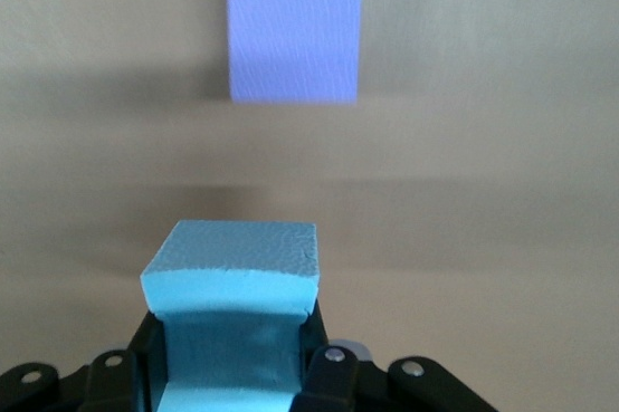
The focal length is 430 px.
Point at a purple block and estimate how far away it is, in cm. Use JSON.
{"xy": [294, 31], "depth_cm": 19.0}
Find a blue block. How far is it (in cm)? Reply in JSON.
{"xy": [231, 259], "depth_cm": 14.0}
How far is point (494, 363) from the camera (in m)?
0.298
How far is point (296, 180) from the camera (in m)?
0.271
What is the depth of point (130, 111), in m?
0.267
